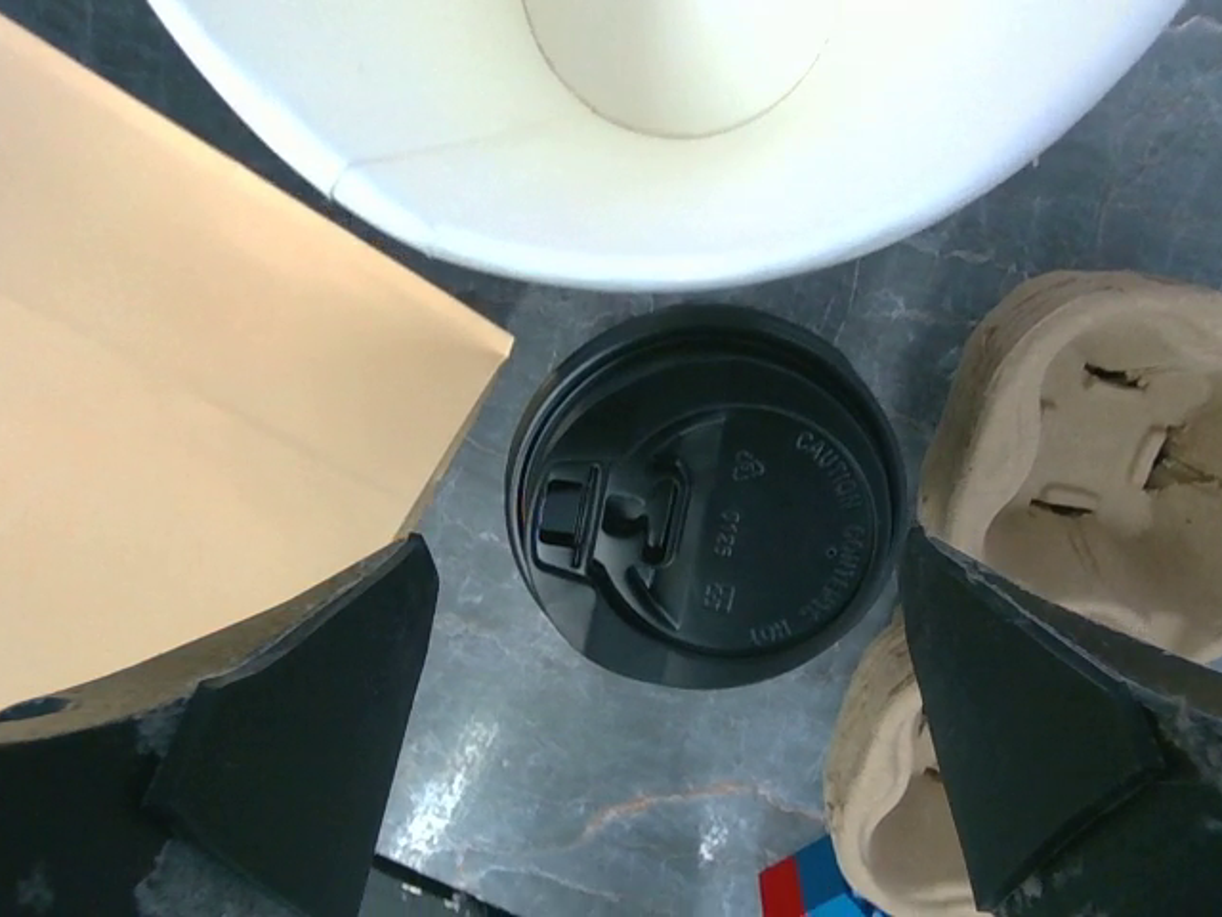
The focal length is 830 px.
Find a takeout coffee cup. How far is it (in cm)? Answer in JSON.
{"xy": [711, 518], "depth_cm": 17.6}
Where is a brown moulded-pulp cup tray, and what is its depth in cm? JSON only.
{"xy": [1167, 440], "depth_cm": 25.7}
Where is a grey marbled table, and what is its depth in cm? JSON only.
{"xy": [632, 805], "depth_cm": 34.8}
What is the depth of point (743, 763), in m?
0.340
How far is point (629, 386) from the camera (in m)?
0.167
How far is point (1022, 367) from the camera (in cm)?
20.8
